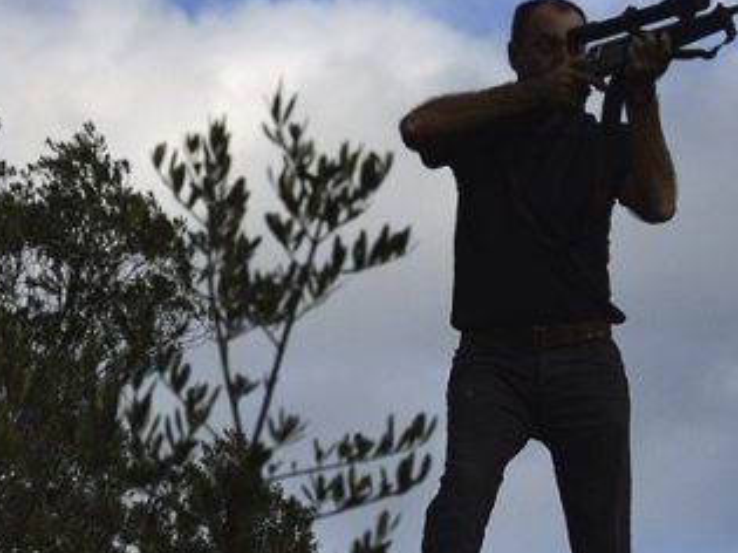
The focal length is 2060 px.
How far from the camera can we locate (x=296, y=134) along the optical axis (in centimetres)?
689

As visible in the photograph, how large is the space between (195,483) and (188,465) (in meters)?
0.08

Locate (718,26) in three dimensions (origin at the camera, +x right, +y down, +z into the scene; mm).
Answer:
(1882, -1347, 11460)

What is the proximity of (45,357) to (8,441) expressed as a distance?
825cm

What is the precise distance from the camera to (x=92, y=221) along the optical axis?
910 inches

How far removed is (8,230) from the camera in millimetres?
22574

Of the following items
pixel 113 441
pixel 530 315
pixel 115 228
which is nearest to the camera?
pixel 113 441

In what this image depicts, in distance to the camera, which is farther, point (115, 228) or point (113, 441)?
point (115, 228)

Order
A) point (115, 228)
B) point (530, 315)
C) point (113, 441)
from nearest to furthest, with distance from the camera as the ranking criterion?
point (113, 441) → point (530, 315) → point (115, 228)

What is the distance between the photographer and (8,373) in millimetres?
11529

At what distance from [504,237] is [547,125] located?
696 millimetres

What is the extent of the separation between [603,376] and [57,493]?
369 cm

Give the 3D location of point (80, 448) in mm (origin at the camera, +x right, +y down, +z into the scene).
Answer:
(-991, 592, 7051)

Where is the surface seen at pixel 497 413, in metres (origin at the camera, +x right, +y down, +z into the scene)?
(0.68, 0.72, 10.95)

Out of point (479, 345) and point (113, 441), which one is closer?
point (113, 441)

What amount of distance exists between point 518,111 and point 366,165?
434 centimetres

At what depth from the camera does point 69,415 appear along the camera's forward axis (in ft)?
38.3

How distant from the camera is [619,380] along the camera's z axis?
441 inches

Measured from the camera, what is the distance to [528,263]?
10999mm

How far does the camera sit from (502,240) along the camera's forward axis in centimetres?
1102

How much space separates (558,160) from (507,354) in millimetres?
1080

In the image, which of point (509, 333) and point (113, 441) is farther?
point (509, 333)

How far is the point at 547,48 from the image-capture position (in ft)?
37.7
